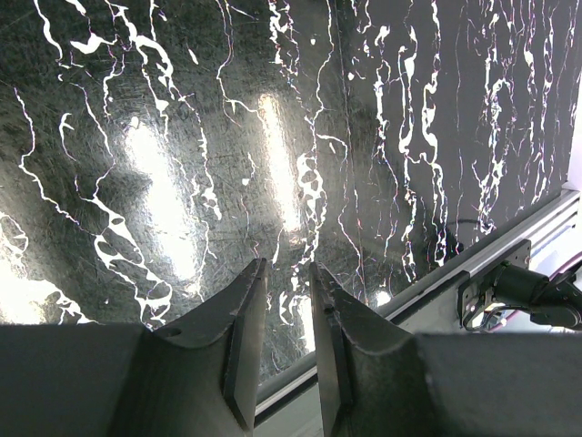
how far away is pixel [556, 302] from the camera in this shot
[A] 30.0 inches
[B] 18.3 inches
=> B
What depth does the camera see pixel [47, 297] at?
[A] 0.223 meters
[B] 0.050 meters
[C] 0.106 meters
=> A
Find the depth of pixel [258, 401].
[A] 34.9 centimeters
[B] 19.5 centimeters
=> A
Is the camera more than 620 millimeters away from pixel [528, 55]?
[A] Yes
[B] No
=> B
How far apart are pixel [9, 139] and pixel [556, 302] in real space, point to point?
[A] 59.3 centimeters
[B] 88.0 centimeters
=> A
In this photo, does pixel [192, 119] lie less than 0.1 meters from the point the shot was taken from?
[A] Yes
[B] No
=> B
